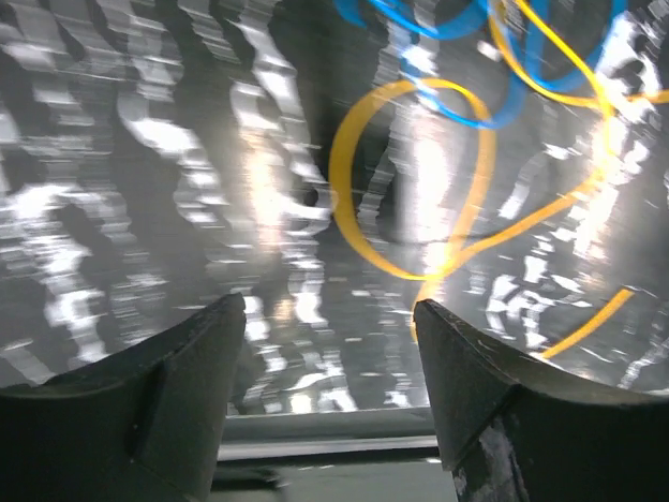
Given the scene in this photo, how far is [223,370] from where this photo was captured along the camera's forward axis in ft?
0.414

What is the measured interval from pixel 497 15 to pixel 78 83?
19.4 centimetres

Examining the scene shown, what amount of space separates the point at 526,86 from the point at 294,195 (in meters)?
0.120

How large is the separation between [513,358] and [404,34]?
151 millimetres

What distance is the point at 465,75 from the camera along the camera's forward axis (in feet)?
0.619

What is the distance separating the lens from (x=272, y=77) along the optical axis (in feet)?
0.630

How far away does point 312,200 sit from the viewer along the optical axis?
212mm

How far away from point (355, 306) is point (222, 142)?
11.0 cm

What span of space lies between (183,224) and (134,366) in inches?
5.83

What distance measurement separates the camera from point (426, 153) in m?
0.201

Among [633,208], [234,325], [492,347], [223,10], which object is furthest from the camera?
[633,208]

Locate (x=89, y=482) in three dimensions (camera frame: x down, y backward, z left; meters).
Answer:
(0.034, -0.060, 0.036)

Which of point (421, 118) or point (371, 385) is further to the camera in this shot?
point (371, 385)

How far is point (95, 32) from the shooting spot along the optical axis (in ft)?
0.618

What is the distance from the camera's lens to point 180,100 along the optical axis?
0.197m

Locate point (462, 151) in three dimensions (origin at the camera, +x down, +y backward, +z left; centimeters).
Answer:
(-4.7, -20.0, -6.1)

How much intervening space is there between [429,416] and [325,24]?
0.743 ft

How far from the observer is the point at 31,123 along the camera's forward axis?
204mm

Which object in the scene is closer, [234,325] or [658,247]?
[234,325]

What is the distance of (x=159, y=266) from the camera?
0.228m

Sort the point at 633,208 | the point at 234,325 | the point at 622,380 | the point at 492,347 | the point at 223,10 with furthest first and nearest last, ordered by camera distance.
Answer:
the point at 622,380
the point at 633,208
the point at 223,10
the point at 234,325
the point at 492,347

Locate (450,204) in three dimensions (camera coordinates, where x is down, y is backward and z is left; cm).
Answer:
(-2.3, -21.0, -5.8)

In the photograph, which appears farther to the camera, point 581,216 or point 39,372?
point 39,372
